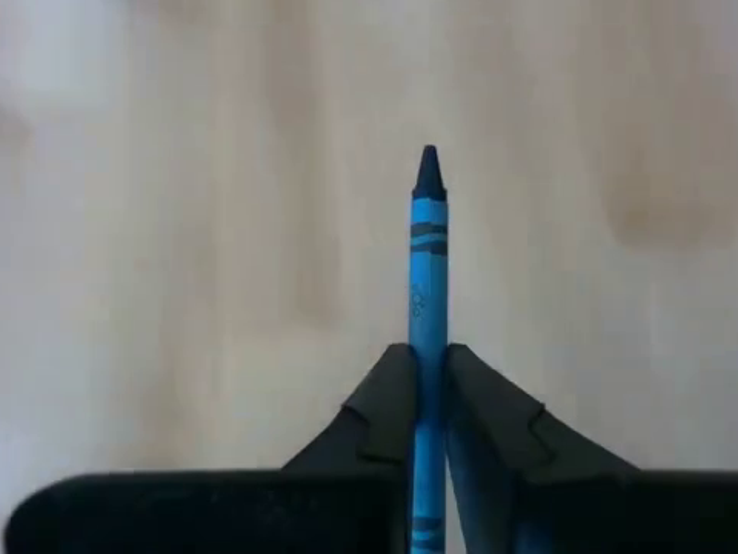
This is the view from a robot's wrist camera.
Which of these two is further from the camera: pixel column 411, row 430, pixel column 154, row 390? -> pixel column 154, row 390
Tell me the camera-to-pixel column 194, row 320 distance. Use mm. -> 152
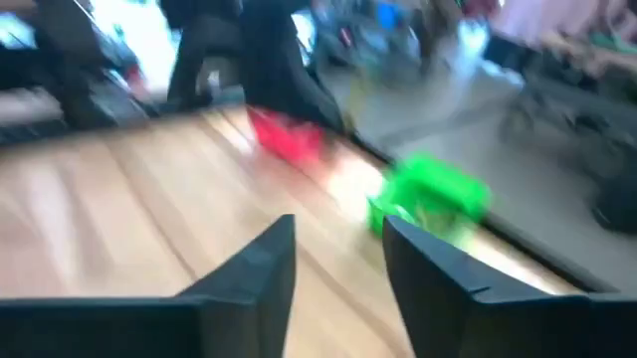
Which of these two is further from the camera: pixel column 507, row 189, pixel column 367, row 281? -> pixel column 507, row 189
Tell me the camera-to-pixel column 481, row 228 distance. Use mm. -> 462
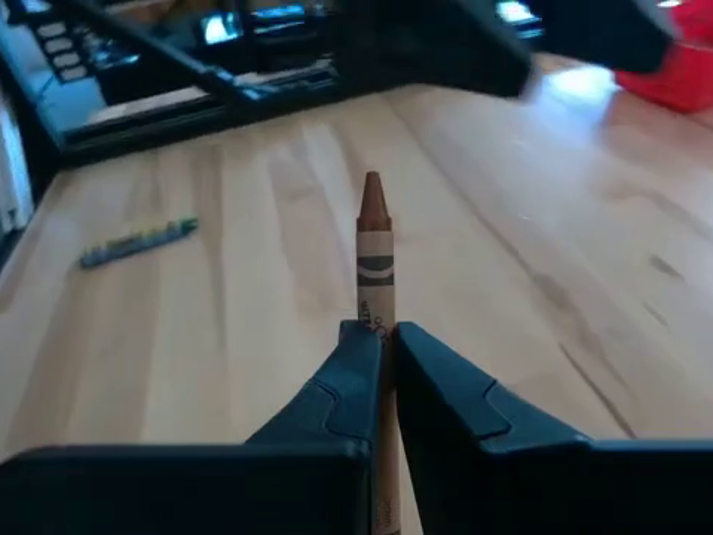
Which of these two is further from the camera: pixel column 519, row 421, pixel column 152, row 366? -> pixel column 152, row 366
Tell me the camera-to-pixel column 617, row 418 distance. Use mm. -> 219
